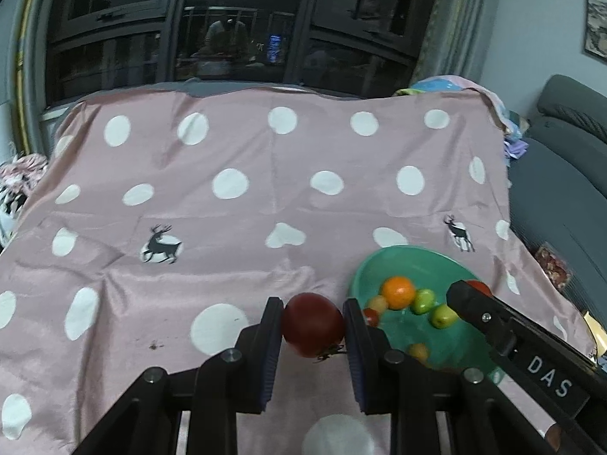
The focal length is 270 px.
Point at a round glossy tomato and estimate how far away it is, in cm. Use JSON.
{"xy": [313, 323], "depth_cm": 10.6}
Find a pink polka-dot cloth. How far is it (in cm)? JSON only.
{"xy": [246, 225], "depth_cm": 42.7}
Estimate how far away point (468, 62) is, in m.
0.897
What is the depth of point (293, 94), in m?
0.557
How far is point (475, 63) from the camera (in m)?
0.908
